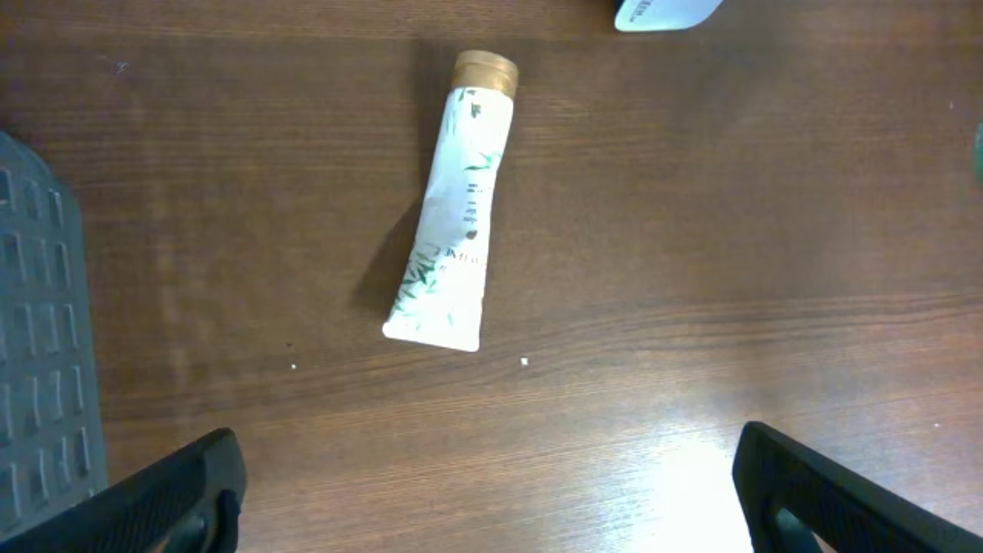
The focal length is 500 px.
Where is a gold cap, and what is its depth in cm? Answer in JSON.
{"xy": [483, 69], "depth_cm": 34.9}
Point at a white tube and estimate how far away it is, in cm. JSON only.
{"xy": [435, 317], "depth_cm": 35.4}
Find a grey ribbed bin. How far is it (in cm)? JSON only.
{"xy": [52, 450], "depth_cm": 25.6}
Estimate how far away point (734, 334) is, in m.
0.438
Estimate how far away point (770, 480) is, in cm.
8.2
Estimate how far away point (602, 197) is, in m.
0.417
